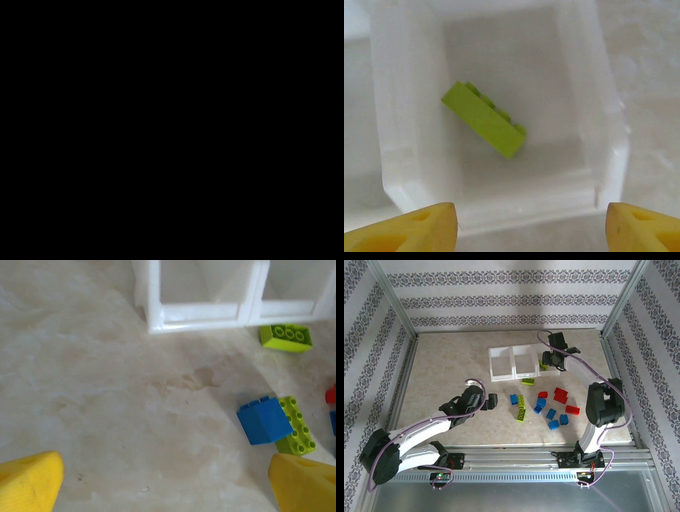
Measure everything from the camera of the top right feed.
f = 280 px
<question>From fingertips to the lime brick at (x=484, y=120), what's the distance? Roughly is fine.</question>
<answer>about 11 cm</answer>
